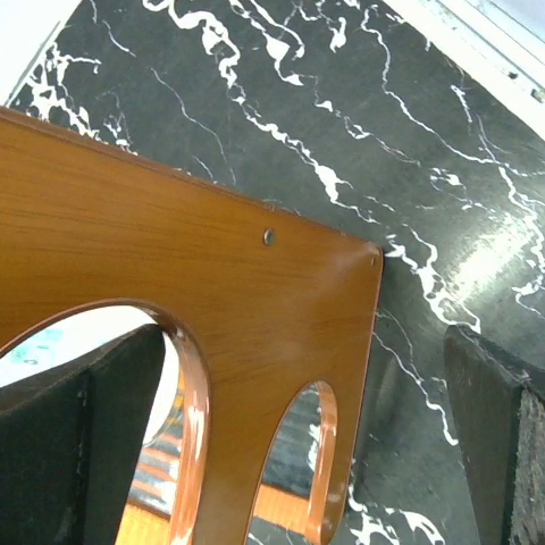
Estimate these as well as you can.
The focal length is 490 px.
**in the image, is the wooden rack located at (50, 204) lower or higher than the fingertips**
higher

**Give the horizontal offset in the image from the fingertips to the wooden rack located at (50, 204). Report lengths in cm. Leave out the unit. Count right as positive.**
-5.4

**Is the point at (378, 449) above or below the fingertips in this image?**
below

